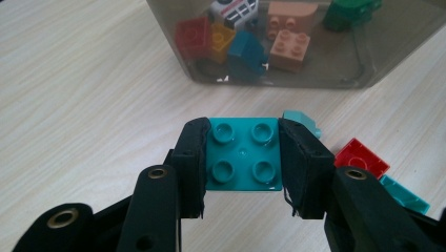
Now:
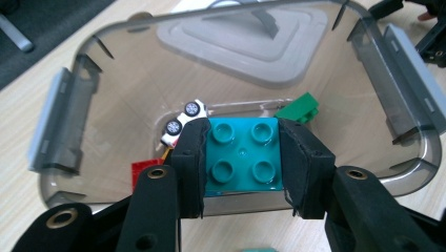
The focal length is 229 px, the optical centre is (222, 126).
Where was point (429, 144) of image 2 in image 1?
out of view
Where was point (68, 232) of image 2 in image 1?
on the gripper
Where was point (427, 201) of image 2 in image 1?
out of view
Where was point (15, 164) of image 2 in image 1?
[56, 34]
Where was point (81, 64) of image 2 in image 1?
out of view
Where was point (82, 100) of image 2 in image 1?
out of view
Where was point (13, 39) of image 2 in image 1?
out of view
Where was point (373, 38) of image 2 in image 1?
out of view
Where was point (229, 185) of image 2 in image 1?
moved
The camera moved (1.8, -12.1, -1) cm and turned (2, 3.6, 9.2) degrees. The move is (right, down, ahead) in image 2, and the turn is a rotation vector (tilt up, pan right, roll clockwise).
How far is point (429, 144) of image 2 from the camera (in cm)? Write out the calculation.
Same point in image 1: out of view, so can't triangulate
Depth: about 12.7 cm
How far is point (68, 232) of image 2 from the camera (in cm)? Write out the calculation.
Same point in image 1: it moves with the camera, so can't triangulate
Depth: about 5.1 cm
